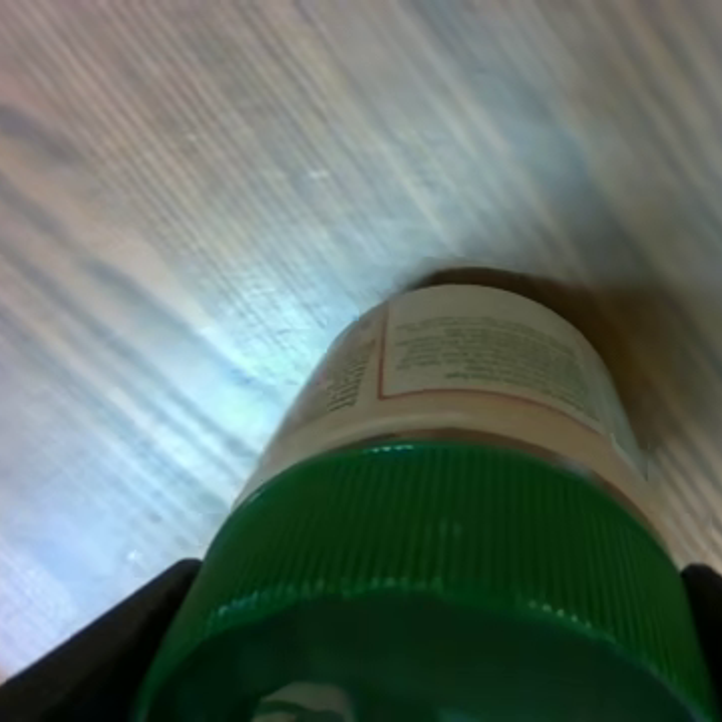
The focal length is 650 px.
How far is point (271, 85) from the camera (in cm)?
13.5
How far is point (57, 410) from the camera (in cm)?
18.5
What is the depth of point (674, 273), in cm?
12.8
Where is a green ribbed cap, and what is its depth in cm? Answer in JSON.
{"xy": [400, 532], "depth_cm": 6.5}
